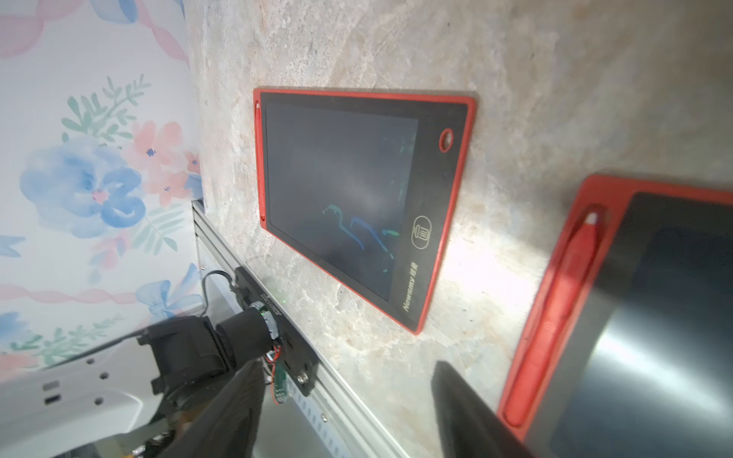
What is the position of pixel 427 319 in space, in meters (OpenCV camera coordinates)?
(0.052, 0.058, 0.176)

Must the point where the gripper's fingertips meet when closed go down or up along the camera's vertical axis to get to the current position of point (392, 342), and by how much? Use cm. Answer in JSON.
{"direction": "down", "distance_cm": 3.4}

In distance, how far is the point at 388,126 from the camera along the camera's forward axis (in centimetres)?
16.6

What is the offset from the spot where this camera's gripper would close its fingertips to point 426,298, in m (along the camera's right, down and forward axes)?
(0.050, -0.007, 0.077)

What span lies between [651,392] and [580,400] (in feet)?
0.086

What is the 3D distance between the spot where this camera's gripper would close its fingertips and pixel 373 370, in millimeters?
154

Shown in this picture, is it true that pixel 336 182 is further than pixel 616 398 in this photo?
Yes

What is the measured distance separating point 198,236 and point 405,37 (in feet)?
1.912

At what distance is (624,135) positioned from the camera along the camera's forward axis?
0.302 feet

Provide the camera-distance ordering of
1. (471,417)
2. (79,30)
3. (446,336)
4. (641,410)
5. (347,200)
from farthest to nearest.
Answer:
1. (79,30)
2. (347,200)
3. (446,336)
4. (641,410)
5. (471,417)

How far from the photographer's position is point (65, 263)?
45.3cm

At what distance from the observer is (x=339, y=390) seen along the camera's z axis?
0.281 metres

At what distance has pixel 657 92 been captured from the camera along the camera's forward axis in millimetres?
85

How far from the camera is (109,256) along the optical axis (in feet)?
1.624

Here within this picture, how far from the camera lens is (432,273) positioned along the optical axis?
0.166 m

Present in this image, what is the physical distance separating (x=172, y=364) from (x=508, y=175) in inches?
12.78

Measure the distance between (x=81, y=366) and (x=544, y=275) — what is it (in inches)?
13.80

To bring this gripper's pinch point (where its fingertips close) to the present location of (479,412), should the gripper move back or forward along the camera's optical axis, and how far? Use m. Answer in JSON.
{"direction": "back", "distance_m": 0.025}

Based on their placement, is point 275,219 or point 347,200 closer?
point 347,200

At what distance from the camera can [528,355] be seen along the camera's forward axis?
133 mm

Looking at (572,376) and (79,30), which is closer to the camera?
(572,376)

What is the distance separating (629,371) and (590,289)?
0.032 m

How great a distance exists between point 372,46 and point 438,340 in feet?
0.594

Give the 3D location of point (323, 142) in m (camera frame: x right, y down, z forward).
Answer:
(-0.023, -0.067, 0.214)

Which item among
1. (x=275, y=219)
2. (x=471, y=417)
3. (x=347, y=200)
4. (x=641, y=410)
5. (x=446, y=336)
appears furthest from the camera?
(x=275, y=219)

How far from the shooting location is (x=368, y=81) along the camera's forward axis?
167 millimetres

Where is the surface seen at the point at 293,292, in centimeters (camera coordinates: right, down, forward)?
(-7.2, 7.3, 31.6)
